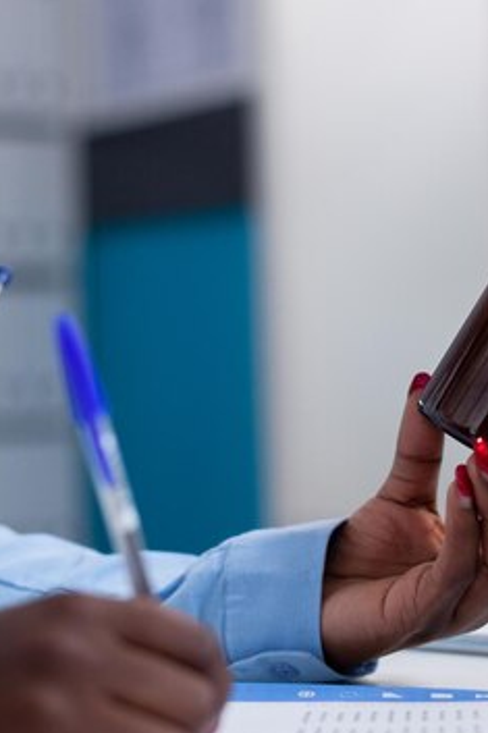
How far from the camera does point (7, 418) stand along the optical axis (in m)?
3.30

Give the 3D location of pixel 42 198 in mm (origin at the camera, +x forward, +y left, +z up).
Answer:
(3429, 366, 305)

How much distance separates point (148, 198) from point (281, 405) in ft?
1.81

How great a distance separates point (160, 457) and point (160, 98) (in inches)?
24.8

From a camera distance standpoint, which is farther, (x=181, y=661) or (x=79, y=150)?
(x=79, y=150)

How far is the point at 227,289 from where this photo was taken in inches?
121

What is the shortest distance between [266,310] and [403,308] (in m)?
0.36

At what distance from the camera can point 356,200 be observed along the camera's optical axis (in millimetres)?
2794

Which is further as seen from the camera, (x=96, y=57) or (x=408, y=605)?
(x=96, y=57)

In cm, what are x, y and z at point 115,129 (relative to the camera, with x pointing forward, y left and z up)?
(344, 23, 43)

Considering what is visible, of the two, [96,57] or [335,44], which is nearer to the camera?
[335,44]

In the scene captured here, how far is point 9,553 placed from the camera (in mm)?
991

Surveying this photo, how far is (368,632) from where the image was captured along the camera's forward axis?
0.87 meters

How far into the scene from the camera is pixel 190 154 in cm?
321

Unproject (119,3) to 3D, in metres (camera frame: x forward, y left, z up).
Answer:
(3.43, 0.23, 0.66)

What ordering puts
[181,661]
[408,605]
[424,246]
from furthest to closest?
[424,246] → [408,605] → [181,661]

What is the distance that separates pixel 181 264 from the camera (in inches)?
127

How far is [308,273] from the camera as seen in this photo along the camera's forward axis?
2.89m

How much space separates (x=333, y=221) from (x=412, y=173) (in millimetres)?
190

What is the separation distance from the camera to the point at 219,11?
316cm

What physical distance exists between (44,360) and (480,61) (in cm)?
111

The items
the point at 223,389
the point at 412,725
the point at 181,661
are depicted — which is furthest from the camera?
the point at 223,389

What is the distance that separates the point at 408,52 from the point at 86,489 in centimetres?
111
